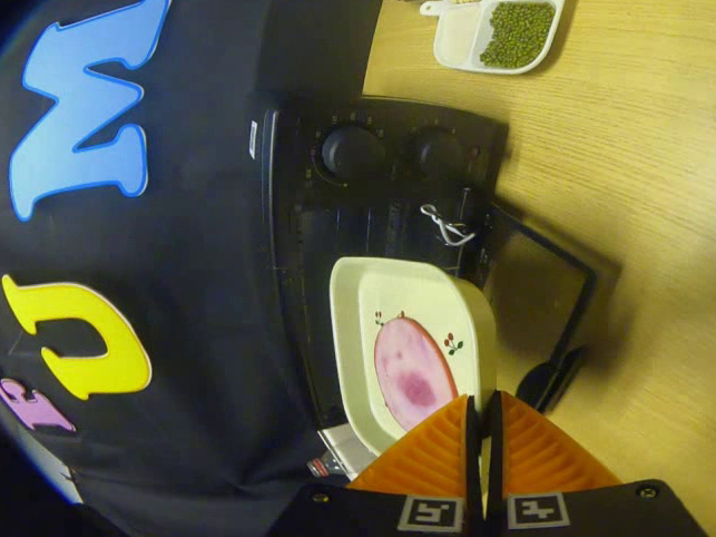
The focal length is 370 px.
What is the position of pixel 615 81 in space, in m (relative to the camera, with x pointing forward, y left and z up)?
(0.160, -0.160, 0.145)

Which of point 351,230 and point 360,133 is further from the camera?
point 351,230

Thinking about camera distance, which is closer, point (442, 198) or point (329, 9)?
point (442, 198)

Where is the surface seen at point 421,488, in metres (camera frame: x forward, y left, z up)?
(0.078, -0.011, -0.067)

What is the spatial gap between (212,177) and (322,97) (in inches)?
14.21

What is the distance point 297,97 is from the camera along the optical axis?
7.61 inches

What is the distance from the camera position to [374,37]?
1.486 ft

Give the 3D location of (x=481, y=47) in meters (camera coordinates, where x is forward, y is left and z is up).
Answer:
(0.249, -0.093, 0.226)

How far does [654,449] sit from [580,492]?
25.4 cm

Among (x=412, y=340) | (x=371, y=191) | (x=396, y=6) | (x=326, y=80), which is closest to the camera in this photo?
(x=412, y=340)

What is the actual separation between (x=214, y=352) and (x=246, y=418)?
190 mm

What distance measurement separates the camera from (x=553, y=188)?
0.779 ft

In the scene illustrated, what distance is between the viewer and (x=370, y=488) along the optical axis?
0.081m

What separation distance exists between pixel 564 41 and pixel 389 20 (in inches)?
13.00

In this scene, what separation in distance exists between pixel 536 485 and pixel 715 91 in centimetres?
23.8

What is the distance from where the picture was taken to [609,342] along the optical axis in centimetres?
21.8

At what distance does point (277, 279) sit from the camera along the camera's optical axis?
0.250 metres

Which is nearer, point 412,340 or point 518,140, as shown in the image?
point 412,340

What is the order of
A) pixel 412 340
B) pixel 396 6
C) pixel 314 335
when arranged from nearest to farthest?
pixel 412 340 → pixel 314 335 → pixel 396 6

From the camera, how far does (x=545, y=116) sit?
0.226 m

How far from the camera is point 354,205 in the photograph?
0.246 metres

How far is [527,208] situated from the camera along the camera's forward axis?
0.269 m

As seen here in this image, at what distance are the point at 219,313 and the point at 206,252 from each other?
14.0 cm
